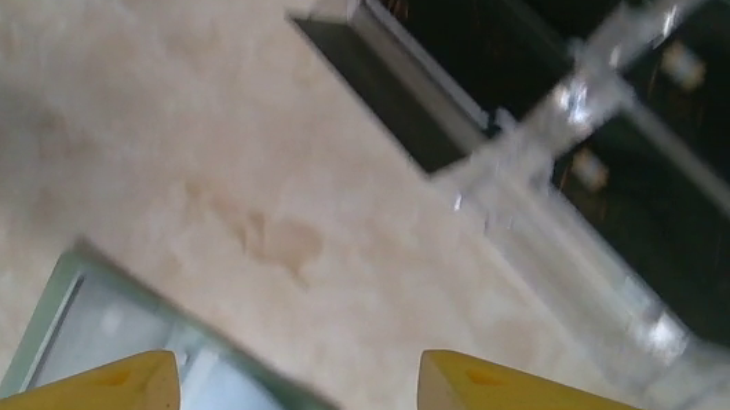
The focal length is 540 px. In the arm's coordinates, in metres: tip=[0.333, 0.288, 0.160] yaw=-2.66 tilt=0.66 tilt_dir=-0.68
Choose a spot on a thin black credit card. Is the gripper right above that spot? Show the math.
Thin black credit card: pixel (470, 32)
Going straight down, the gripper lands at: (397, 300)
Gap right in the image: about 0.034 m
Gap up in the image: about 0.095 m
Image right, in the arm's axes = (cos(yaw), sin(yaw)) = (cos(-2.66), sin(-2.66)) = (-0.886, -0.463)
Image up, in the arm's axes = (-sin(yaw), cos(yaw)) = (0.463, -0.886)
Move = gap right * image right + gap up * image up = 0.034 * (-0.886, -0.463) + 0.095 * (0.463, -0.886) = (0.014, -0.100) m
Goal = tip + move = (0.333, 0.288) + (0.014, -0.100) = (0.347, 0.188) m
Length of the move = sqrt(0.014^2 + (-0.100)^2) = 0.101 m
Lined up (within 0.02 m)? 0.101 >= 0.02, so no
